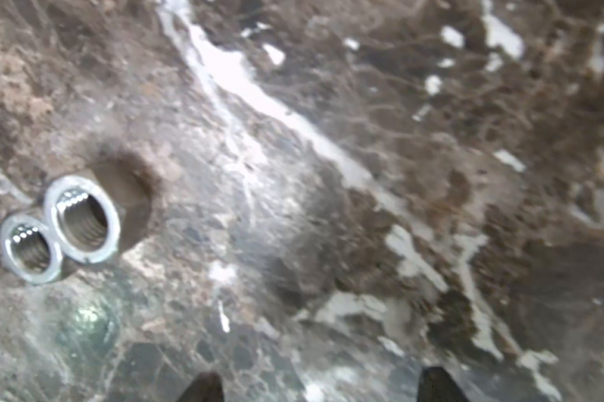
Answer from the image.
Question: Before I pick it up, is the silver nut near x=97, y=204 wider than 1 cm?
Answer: Yes

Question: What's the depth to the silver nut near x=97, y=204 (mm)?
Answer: Looks like 109 mm.

